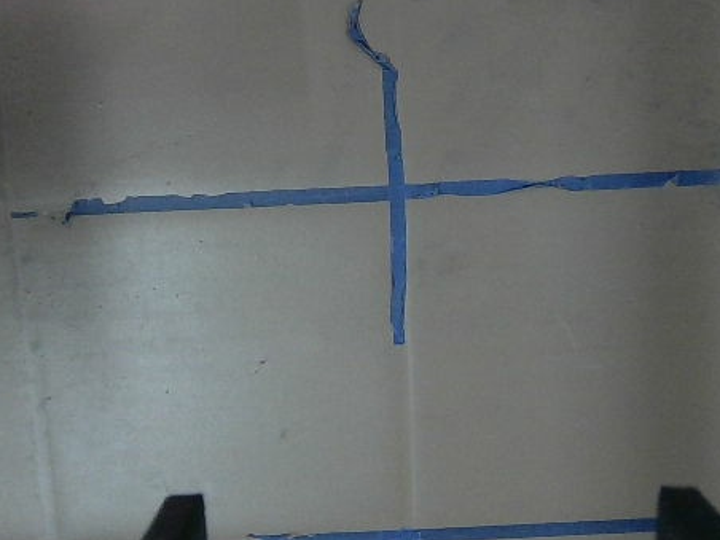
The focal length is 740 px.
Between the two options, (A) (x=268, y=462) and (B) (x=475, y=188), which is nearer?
(B) (x=475, y=188)

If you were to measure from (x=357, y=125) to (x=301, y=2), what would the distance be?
8.3cm

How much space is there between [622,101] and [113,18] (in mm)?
323

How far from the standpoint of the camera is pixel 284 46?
18.09 inches

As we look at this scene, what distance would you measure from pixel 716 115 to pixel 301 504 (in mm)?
376

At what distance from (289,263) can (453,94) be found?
0.15 metres

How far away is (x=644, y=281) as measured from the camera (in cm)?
48.6

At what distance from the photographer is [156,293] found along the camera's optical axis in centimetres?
49.1

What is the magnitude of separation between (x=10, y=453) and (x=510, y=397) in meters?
0.34

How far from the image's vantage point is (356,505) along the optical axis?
518mm

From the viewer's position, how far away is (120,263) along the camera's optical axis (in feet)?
1.60

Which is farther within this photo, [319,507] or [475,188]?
[319,507]

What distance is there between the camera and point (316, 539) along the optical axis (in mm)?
523

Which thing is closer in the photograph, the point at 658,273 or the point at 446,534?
the point at 658,273

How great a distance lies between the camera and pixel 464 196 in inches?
18.76

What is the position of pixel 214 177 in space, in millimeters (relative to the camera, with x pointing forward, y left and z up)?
(476, 94, 59)

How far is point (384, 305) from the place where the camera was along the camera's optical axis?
491 millimetres

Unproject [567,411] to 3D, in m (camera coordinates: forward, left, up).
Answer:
(0.503, -0.141, -0.096)

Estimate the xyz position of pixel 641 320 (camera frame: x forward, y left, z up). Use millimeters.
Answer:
(491, -187, -34)

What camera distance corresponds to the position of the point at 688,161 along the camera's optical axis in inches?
18.52

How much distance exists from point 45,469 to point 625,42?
47.6 cm
